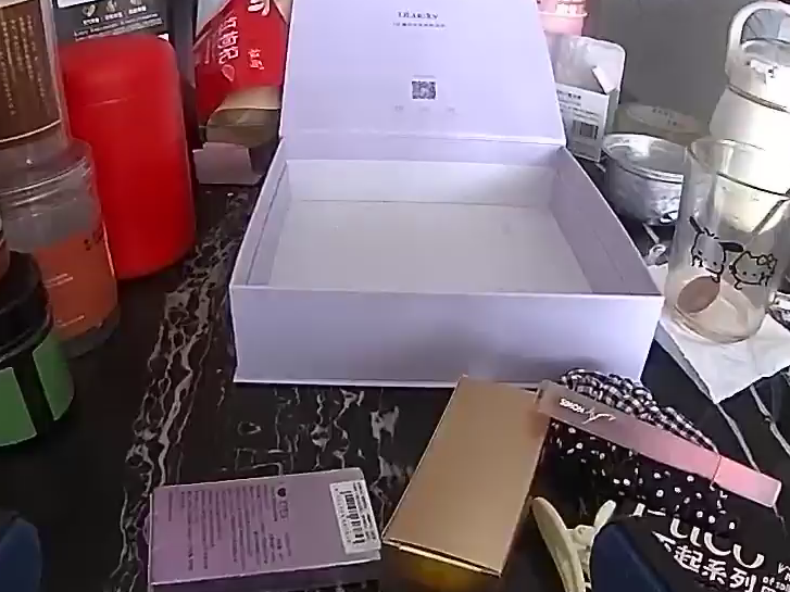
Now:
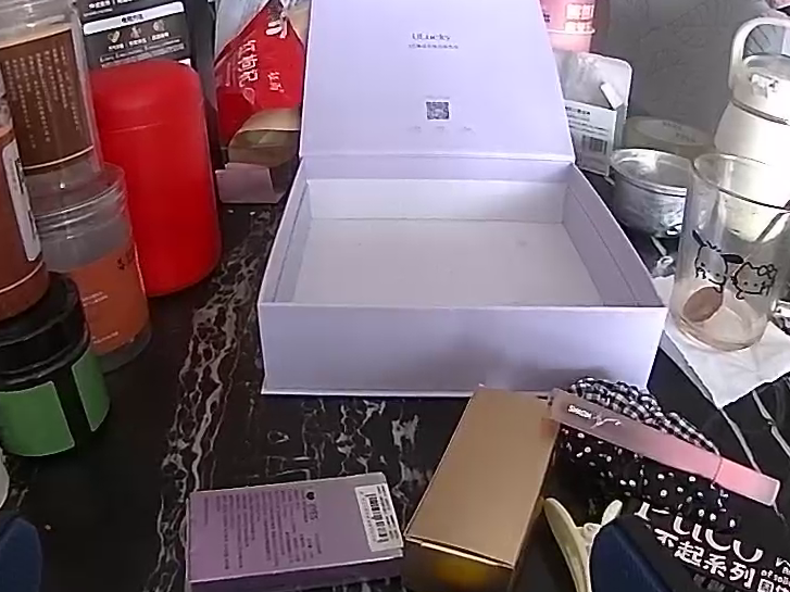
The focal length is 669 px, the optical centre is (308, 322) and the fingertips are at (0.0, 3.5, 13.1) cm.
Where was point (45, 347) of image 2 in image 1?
[4, 330]
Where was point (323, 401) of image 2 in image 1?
[298, 390]
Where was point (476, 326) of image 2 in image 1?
[462, 313]
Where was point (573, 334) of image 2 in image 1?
[564, 322]
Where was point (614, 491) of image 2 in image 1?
[607, 491]
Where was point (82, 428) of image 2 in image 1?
[43, 417]
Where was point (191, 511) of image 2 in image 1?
[155, 506]
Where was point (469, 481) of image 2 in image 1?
[452, 479]
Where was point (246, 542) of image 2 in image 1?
[211, 541]
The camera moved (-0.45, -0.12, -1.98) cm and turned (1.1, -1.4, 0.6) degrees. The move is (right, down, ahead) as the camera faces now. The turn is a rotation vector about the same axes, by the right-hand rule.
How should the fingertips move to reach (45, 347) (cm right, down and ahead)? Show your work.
Match in image 1: (4, 330)
Lens distortion: too large to triangulate
Depth ≈ 30.4 cm
Right of the camera ≈ -12.7 cm
Down from the camera ≈ 1.2 cm
From the fingertips = (right, down, depth) − fingertips = (-12.7, 1.2, 30.4) − (0.0, 3.5, 13.1) = (-12.7, -2.3, 17.3) cm
If I closed now, would that point be between the fingertips? no
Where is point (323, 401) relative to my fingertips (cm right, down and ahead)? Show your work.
Match in image 1: (298, 390)
Lens distortion: small
With the camera's turn undone = (298, 390) rotated by (-1.1, 1.4, -0.6) degrees = (315, 403)
Parallax in x = 315 − 323 = -8 px, too small to triangulate
Depth ≈ 36.4 cm
Right of the camera = (x − centre x) × depth ÷ focal length = (323 − 308) × 36.4 ÷ 669 = 0.8 cm
Down from the camera = (y − centre y) × depth ÷ focal length = (401 − 322) × 36.4 ÷ 669 = 4.3 cm
From the fingertips = (right, down, depth) − fingertips = (0.8, 4.3, 36.4) − (0.0, 3.5, 13.1) = (0.8, 0.8, 23.3) cm
If I closed now, would that point be between the fingertips? no
